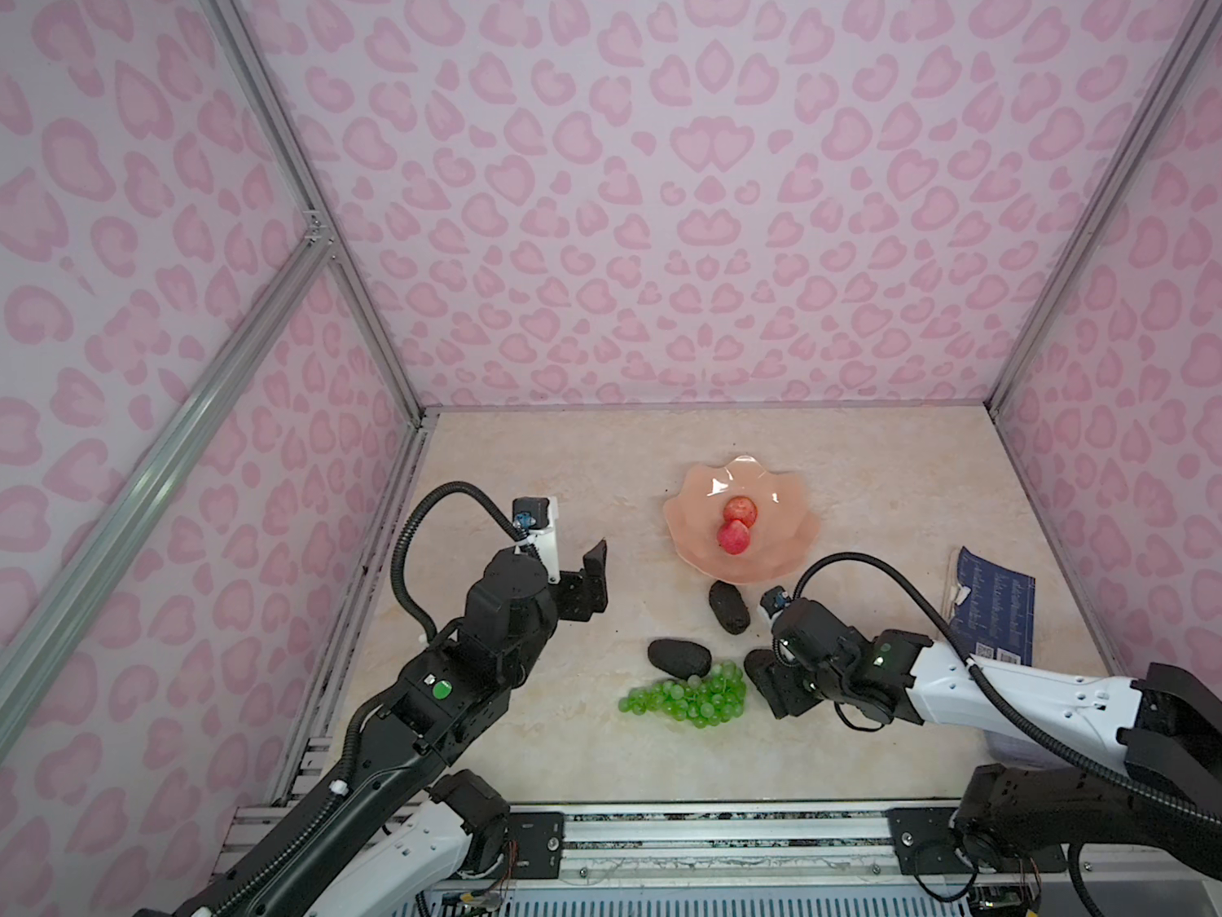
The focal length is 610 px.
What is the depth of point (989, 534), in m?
1.047
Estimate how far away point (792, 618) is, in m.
0.677
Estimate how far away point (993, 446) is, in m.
1.175
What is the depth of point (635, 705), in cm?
84.5
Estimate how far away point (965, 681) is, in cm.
54.5
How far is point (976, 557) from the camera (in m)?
0.989
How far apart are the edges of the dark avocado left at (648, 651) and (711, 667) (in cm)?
9.4
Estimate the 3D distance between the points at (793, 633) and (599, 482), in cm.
55.2
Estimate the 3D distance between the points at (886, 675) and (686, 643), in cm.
35.5
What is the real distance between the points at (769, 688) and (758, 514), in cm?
33.8
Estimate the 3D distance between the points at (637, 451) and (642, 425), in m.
0.067
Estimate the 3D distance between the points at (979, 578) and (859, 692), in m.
0.459
